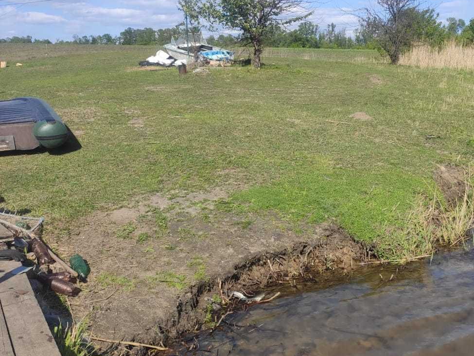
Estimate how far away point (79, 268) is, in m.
4.32
